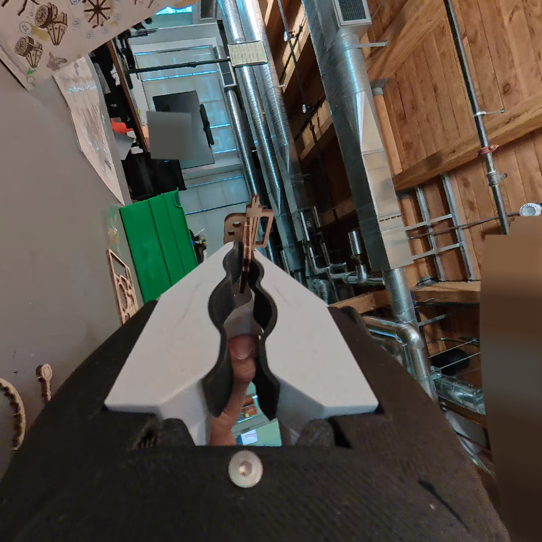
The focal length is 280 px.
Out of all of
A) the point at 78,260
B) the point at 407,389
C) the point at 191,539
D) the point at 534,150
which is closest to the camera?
the point at 191,539

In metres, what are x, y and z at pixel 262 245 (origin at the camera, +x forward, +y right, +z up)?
(0.162, -0.005, 0.014)

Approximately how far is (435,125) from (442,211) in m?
0.86

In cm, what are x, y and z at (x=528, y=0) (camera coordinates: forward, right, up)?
(211.8, 174.7, 185.1)

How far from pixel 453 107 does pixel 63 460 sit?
11.725 feet

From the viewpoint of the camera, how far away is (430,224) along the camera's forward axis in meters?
3.26

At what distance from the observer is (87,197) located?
30.4 centimetres

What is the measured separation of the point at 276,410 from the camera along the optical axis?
0.08m

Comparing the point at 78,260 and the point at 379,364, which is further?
the point at 78,260

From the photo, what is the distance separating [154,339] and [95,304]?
206mm

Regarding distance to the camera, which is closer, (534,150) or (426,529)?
(426,529)

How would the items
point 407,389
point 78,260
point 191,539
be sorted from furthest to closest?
point 78,260
point 407,389
point 191,539

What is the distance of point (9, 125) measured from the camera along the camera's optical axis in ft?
0.58

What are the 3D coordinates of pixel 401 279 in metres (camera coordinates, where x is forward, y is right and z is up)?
(2.873, 1.265, -0.083)

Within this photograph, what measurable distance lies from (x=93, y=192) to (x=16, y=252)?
0.22 metres

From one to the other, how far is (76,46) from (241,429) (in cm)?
416.2

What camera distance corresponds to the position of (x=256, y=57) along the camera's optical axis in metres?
2.53

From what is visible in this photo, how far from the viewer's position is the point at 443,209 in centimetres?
312.1

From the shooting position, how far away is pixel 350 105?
2.77 meters

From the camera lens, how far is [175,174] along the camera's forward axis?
123.14 inches

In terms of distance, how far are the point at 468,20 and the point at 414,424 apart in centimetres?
354.5

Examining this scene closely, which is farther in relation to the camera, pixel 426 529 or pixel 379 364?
pixel 379 364

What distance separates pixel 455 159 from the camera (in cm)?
250.2
